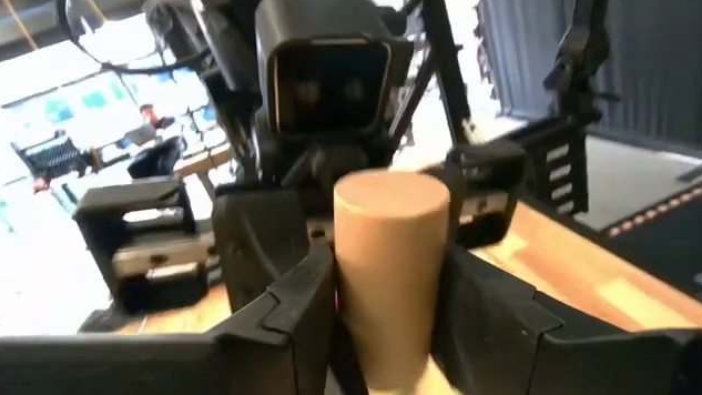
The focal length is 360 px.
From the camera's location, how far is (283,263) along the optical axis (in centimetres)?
12.2

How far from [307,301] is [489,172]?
0.129m

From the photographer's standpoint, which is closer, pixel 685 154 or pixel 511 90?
pixel 685 154

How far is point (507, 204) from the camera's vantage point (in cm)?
18.0

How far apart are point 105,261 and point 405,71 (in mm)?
138

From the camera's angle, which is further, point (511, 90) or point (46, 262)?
point (46, 262)

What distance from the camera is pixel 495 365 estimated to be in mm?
72

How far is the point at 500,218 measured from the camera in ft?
0.612

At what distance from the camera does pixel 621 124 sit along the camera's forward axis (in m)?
2.089

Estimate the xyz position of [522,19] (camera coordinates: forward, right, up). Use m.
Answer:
(2.404, 1.162, 1.202)

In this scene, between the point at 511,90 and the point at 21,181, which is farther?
the point at 21,181

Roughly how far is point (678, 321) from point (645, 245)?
1.391 m

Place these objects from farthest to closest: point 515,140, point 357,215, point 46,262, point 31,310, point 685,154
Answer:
point 46,262 > point 31,310 > point 685,154 > point 515,140 > point 357,215

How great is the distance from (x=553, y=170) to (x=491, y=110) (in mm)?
2807

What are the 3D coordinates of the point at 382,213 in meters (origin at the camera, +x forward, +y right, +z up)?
(0.085, 0.007, -0.004)

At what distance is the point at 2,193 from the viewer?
10.706 ft

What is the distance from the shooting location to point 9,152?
10.707ft

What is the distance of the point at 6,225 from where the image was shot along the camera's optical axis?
129.63 inches

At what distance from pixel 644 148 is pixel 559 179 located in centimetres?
182.7

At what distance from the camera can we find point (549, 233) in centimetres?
45.7

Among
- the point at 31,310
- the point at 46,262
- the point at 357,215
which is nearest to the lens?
the point at 357,215

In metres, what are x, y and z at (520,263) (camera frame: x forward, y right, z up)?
(0.430, 0.205, -0.080)

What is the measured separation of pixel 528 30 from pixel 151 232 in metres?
2.838
